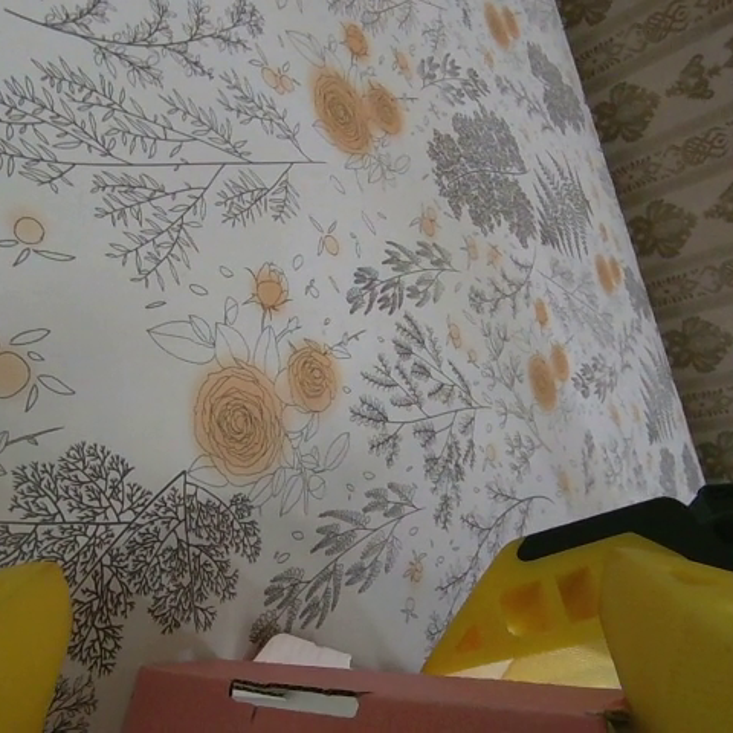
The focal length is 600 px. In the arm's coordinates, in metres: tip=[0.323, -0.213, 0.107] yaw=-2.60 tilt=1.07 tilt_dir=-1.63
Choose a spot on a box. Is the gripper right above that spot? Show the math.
Box: pixel (435, 707)
Spot straight below the gripper: (77, 589)
Gap right in the picture ≈ 0.017 m
Gap up in the picture ≈ -0.018 m
Picture right, in the arm's axes = (cos(yaw), sin(yaw)) = (cos(-2.60), sin(-2.60)) = (-0.857, -0.516)
Picture up, in the arm's axes = (-sin(yaw), cos(yaw)) = (0.516, -0.857)
Move = gap right * picture right + gap up * picture up = 0.017 * (-0.857, -0.516) + (-0.018) * (0.516, -0.857) = (-0.024, 0.007) m
Goal = tip + move = (0.323, -0.213) + (-0.024, 0.007) = (0.299, -0.206) m
Length of the move = sqrt((-0.024)^2 + 0.007^2) = 0.025 m
Lined up (within 0.02 m)? 0.025 >= 0.02, so no
